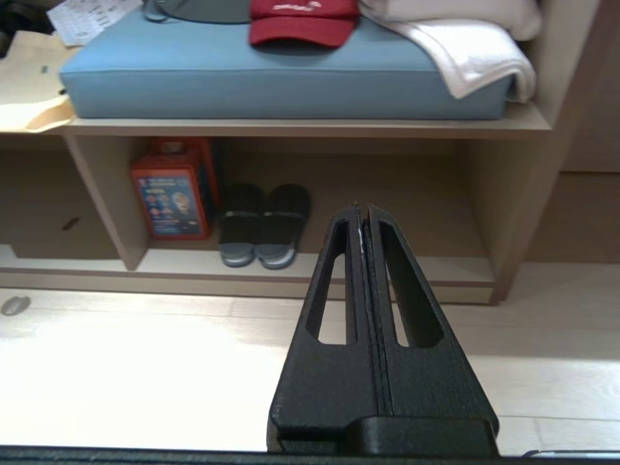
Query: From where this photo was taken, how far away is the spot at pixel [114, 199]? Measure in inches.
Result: 33.5 in
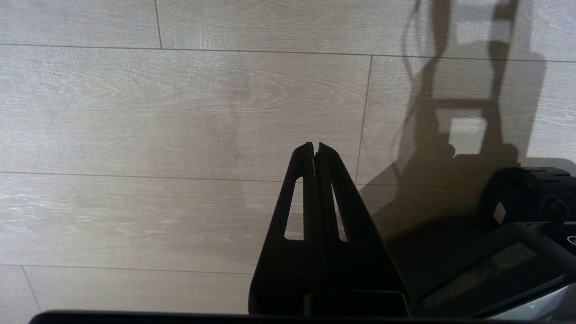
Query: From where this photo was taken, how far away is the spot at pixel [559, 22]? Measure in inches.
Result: 14.7 in
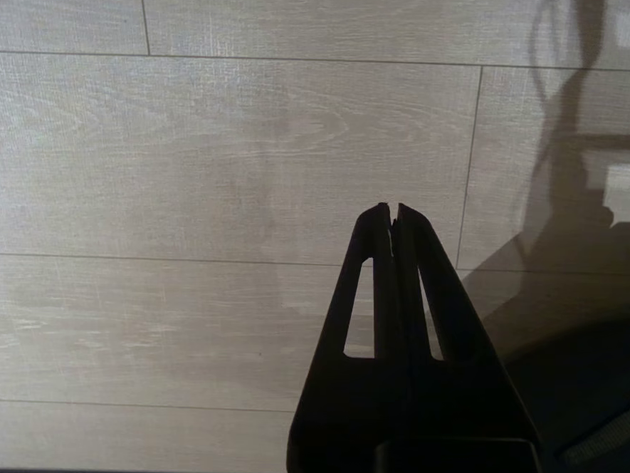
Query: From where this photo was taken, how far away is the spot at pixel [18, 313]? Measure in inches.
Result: 21.2 in
